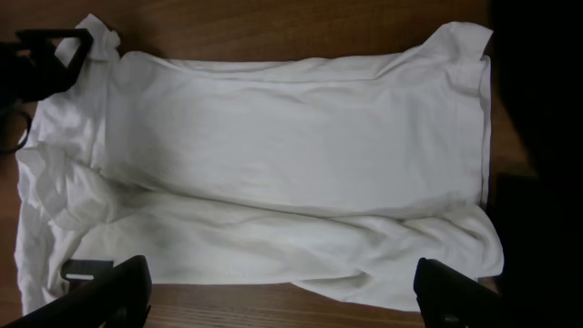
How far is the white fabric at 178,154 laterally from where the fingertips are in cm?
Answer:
left 14.8 cm
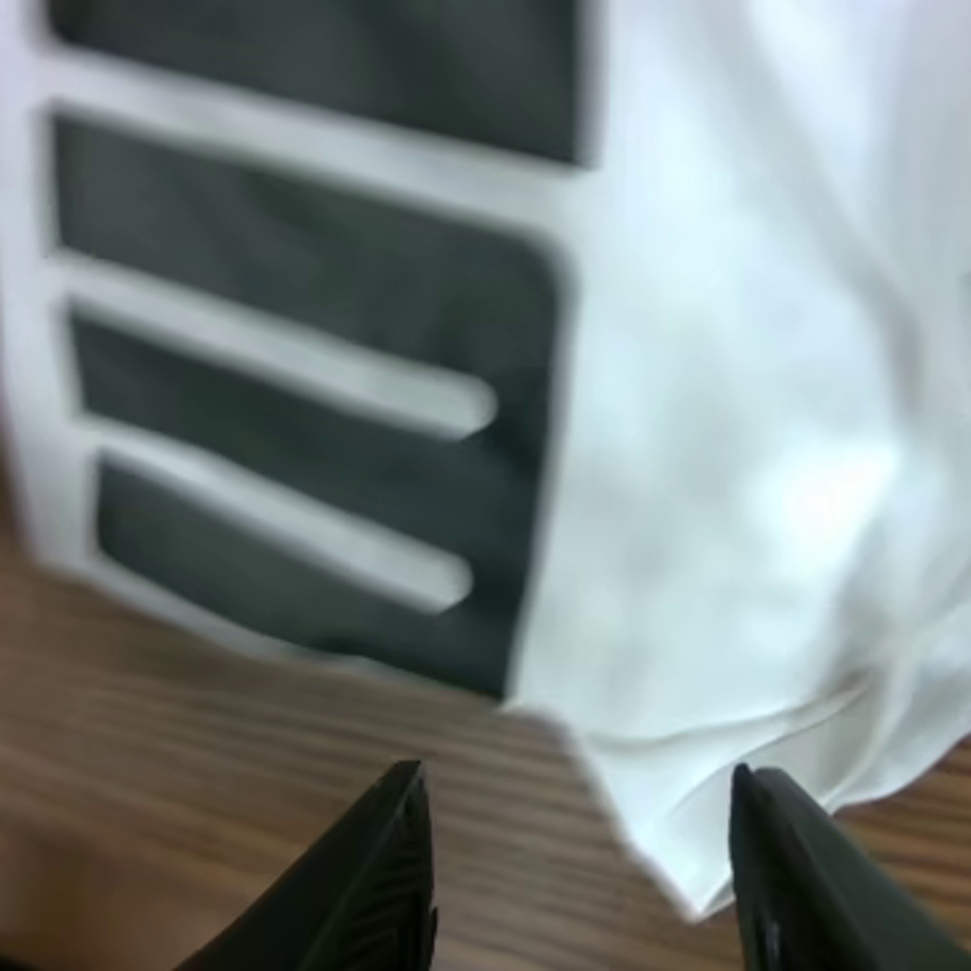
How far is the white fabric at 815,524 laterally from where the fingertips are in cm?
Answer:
right 3.9 cm
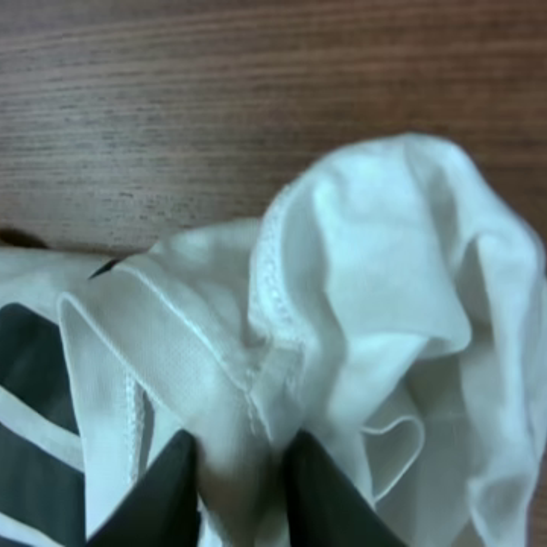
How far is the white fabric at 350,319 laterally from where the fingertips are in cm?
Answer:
right 1.9 cm
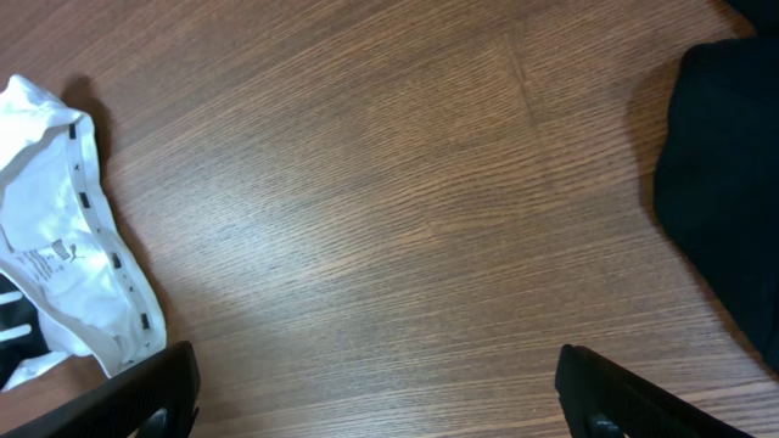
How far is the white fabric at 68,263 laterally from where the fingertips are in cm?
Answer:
left 25.5 cm
